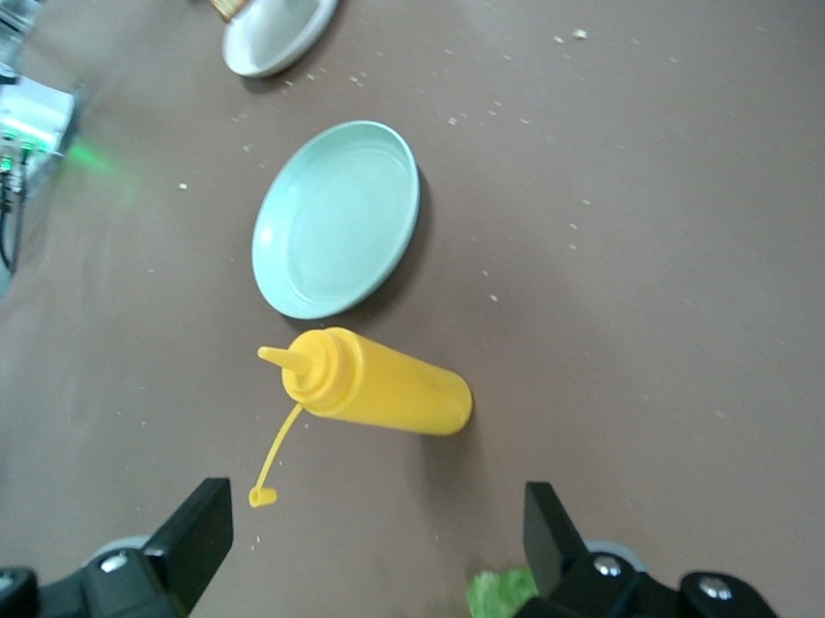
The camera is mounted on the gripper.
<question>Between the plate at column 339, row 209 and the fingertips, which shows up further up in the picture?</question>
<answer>the plate at column 339, row 209</answer>
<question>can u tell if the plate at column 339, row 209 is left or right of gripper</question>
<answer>left</answer>
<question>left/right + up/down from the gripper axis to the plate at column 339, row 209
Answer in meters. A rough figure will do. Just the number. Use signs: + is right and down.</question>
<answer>-0.06, -0.12</answer>
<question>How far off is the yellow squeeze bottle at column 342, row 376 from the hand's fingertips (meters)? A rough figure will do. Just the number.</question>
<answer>0.09</answer>
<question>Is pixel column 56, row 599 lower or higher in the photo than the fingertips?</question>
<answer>lower</answer>
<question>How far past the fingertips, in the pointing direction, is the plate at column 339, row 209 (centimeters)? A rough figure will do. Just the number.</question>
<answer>34</answer>
